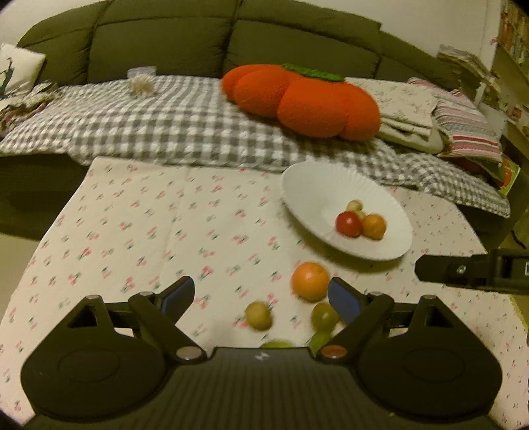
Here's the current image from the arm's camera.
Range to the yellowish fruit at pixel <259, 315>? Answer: Its depth is about 208 millimetres.
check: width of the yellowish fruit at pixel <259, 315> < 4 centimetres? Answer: yes
